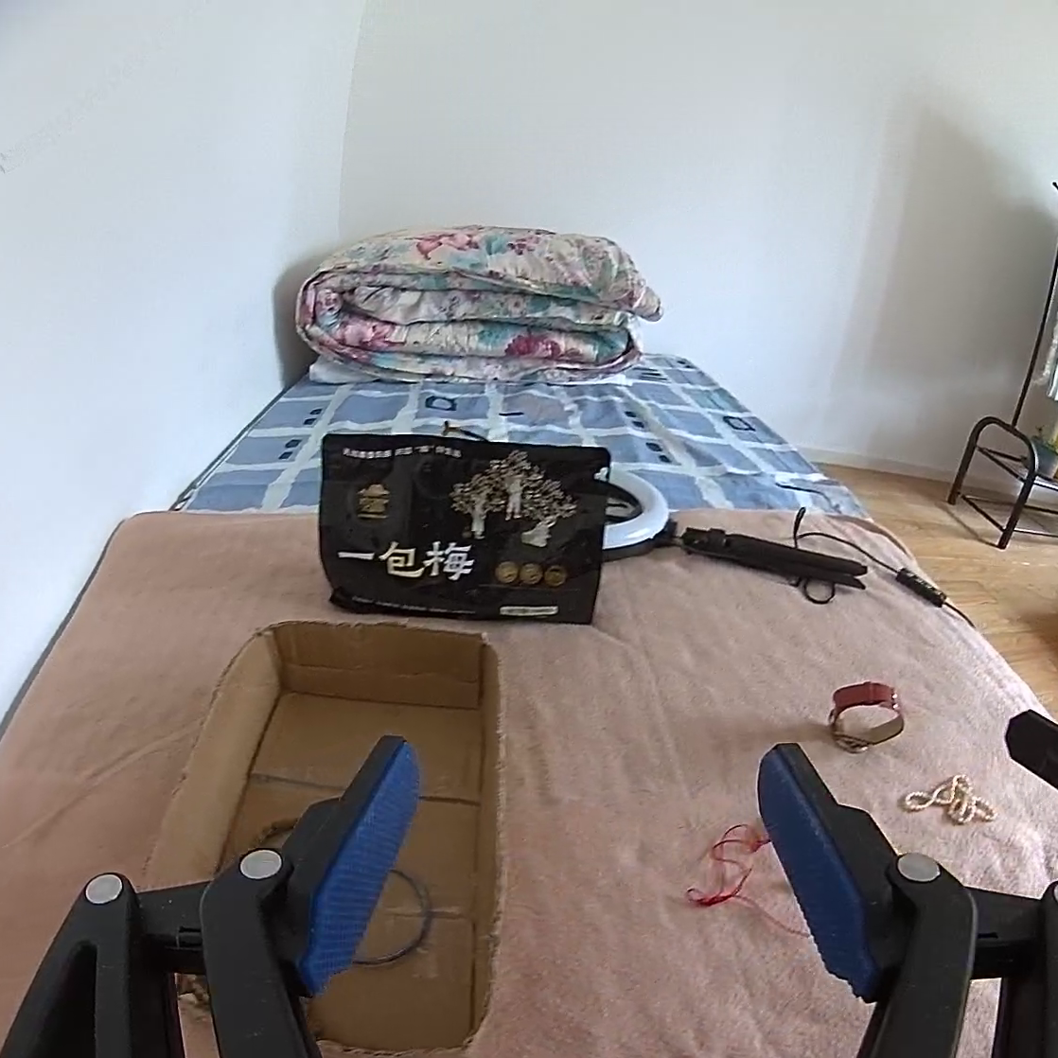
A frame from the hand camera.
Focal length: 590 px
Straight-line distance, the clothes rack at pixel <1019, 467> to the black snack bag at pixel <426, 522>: 2011 mm.
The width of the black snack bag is 146 mm.
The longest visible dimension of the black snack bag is 232 mm.
